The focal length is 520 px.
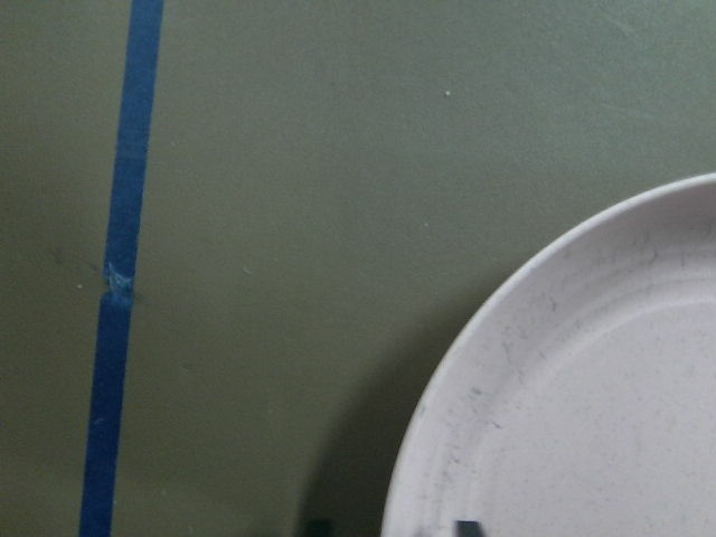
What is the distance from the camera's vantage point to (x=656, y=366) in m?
0.167

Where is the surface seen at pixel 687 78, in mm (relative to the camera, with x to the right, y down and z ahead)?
(112, -66, 176)

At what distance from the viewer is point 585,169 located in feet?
0.571

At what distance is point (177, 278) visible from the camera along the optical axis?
167mm

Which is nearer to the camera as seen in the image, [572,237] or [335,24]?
[572,237]

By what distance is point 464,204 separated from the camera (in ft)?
0.563

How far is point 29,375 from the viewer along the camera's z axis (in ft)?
0.538

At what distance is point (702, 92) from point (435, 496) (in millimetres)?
160

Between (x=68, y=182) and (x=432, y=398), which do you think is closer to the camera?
(x=432, y=398)

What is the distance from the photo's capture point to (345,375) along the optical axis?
0.557 ft

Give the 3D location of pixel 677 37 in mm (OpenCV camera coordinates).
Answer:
(108, -80, 176)

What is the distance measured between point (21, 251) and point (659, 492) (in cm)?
21.7

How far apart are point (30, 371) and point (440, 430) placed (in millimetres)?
129

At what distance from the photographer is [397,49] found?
170mm

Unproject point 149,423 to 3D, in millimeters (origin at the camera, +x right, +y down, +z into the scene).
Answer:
(-67, 49, 166)

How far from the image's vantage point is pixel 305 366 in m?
0.169

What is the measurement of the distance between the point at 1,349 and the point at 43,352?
0.013 meters

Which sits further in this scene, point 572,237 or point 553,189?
point 553,189

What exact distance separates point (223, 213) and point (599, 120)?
0.128m

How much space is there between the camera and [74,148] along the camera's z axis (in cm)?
16.5

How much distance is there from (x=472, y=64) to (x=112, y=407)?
0.529 ft
